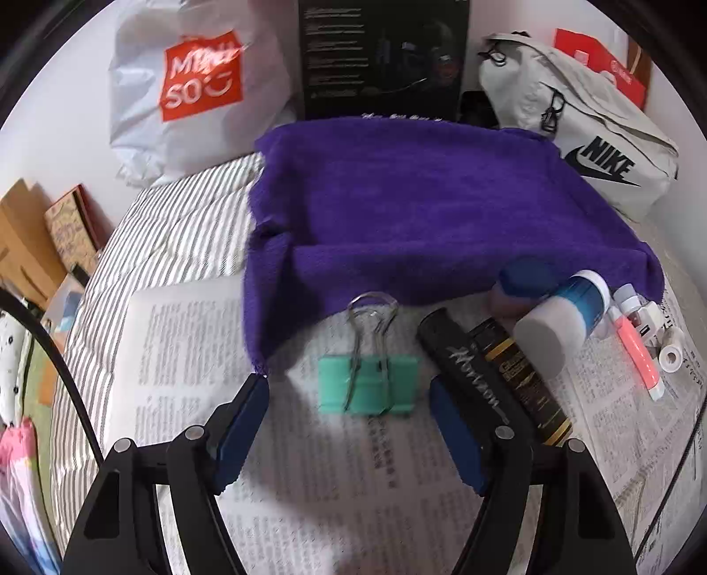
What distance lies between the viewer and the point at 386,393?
4.23 inches

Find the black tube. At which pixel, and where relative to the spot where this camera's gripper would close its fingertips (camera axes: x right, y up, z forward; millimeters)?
[468,376], offset (54, 3, -19)

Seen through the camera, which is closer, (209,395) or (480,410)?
(480,410)

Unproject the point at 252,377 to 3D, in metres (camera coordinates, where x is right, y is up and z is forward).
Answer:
(-0.040, -0.029, 0.104)

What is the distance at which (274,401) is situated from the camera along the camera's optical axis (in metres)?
0.117

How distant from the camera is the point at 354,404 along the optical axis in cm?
10.9

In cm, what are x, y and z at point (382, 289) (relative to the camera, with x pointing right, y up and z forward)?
(1.6, 0.8, 13.2)

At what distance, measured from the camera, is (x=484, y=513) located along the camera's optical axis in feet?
0.141

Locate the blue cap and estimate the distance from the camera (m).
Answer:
(523, 274), 0.116 m

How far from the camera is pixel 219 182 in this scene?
23.7 cm

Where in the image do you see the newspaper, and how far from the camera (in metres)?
(185, 354), 0.127 metres

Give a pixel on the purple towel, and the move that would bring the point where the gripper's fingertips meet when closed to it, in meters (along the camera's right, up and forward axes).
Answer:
(397,199), offset (0.038, 0.118, 0.065)

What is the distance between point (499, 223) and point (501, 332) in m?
0.106

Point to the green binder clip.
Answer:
(369, 385)

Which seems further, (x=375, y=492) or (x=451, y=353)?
(x=451, y=353)

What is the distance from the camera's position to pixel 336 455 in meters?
0.104

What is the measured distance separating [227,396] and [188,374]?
27mm

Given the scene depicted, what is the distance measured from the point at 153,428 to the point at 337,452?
9.6cm

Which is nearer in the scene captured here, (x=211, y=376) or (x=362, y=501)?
(x=362, y=501)

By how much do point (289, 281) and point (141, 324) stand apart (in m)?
0.111

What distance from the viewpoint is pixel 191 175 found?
0.833ft

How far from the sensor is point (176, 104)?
16.5 centimetres
